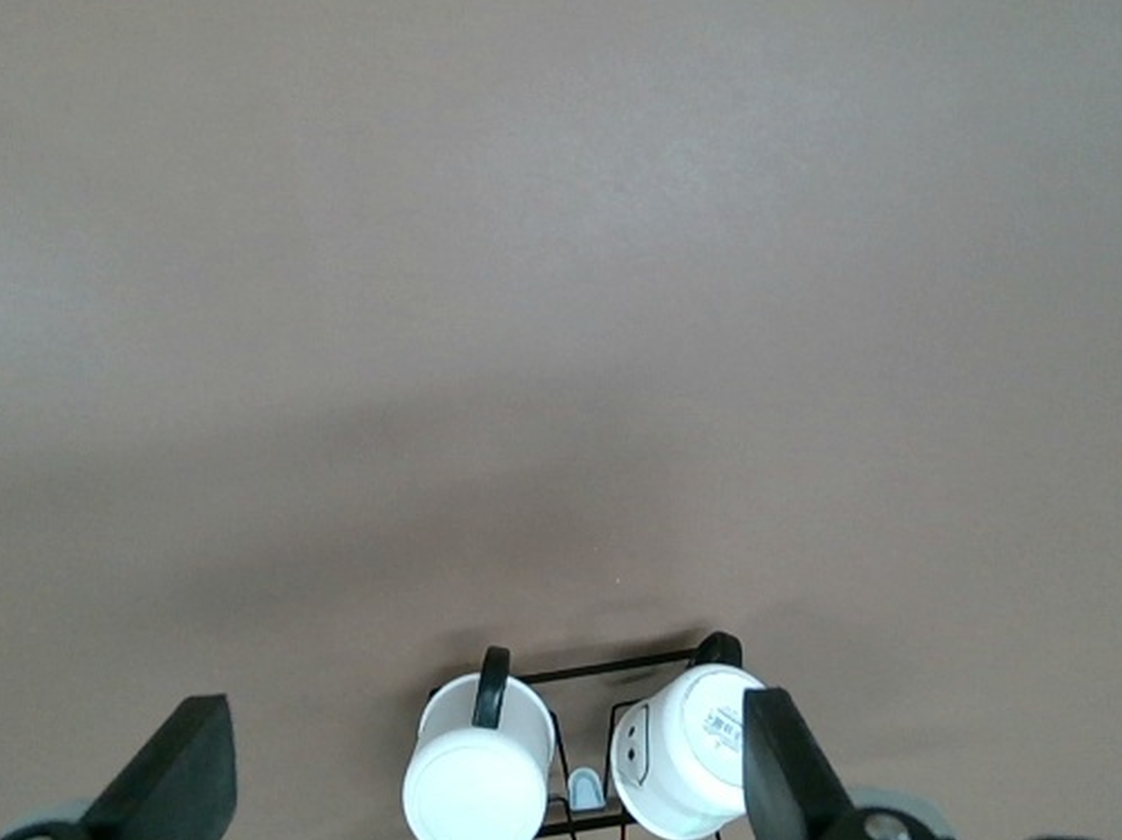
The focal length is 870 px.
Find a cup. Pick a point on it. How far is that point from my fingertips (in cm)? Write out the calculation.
Where the fingertips would meet: at (489, 706), depth ≈ 16.4 cm
Cup: at (474, 789), depth ≈ 52.1 cm
Forward = object depth − fingertip depth = 52.1 − 16.4 = 35.7 cm
Right of the fingertips ≈ -3.3 cm
Down from the fingertips ≈ 18.1 cm
Distance = √(forward² + right² + down²) = √(35.7² + (-3.3)² + 18.1²) = 40.2 cm
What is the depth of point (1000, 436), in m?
0.631
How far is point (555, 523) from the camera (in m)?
0.644
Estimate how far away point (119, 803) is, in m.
0.116
